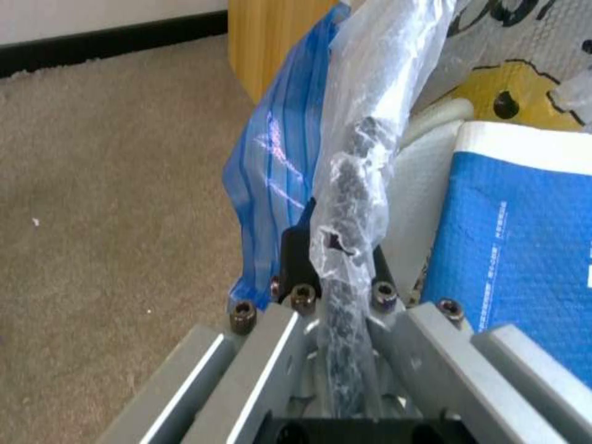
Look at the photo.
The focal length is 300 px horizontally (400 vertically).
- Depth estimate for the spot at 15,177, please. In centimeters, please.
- 52 centimeters
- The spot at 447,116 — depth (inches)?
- 6 inches
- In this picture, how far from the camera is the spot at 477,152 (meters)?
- 0.15 meters
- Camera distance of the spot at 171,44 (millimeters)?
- 807 millimeters
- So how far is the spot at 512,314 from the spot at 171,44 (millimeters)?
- 888 millimeters
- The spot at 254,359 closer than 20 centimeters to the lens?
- yes
